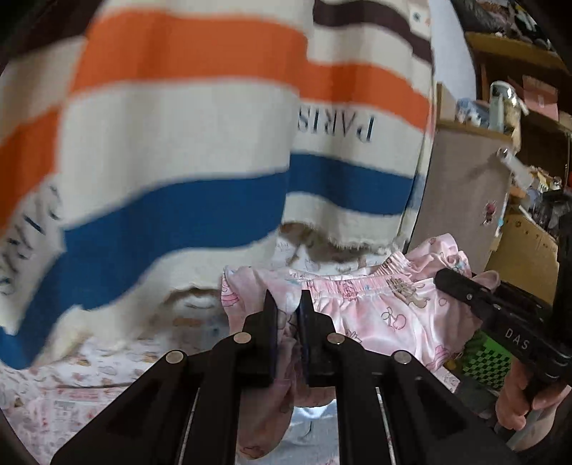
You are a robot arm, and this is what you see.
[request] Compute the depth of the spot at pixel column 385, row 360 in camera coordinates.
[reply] 6.2 centimetres.
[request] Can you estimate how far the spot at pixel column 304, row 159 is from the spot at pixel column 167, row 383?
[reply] 30.6 centimetres.
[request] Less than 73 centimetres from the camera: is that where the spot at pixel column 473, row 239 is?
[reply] Yes.
